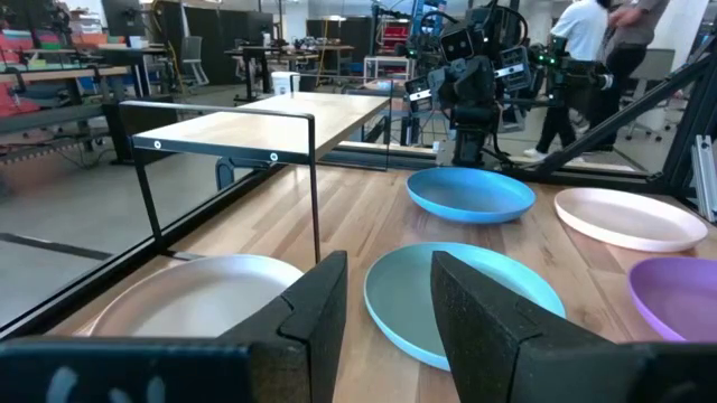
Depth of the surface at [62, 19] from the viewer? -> Maybe 315 cm.
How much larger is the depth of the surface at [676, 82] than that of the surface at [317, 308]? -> Roughly 51 cm farther from the camera.
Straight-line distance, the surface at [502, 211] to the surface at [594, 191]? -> Roughly 19 cm in a straight line.
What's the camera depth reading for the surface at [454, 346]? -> Somewhere near 9 cm.
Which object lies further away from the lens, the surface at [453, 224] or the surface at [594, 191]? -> I'd go with the surface at [594, 191].
